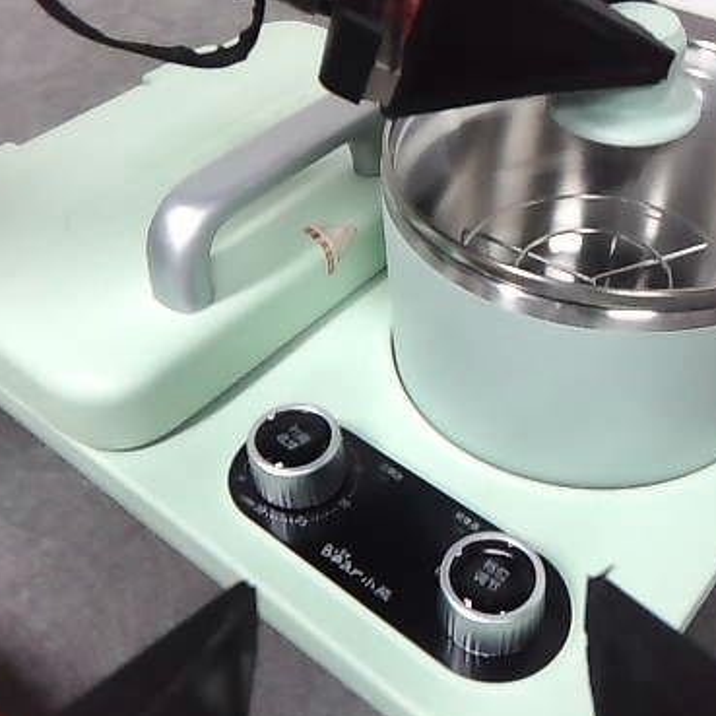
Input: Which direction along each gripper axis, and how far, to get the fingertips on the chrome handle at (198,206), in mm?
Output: It's 78 mm left, 24 mm up and 208 mm forward.
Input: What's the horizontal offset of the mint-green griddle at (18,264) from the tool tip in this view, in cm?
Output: Something like 15.7 cm left.
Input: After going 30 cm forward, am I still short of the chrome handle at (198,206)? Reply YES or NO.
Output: NO.
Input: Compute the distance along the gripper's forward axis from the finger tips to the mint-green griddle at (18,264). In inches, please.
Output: About 9.3 in.
